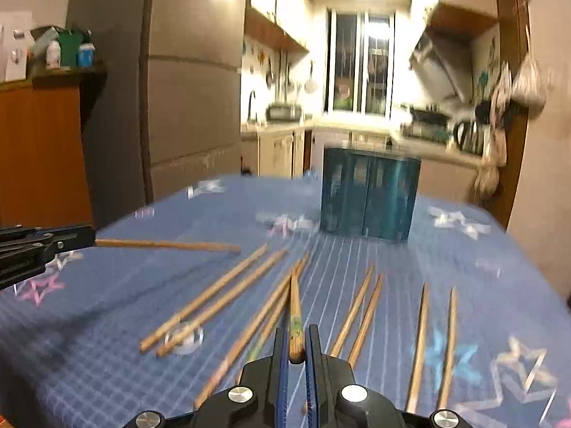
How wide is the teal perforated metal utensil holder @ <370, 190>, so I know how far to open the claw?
5.6 inches
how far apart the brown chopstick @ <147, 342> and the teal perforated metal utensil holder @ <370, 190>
13.9 inches
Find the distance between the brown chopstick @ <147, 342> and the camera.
9.4 inches
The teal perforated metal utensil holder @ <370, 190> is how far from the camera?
16.8 inches
